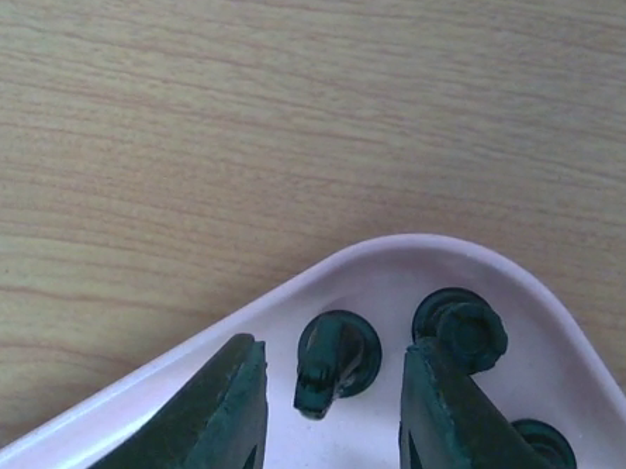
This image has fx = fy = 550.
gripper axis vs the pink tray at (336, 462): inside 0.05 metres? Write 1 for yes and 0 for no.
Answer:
1
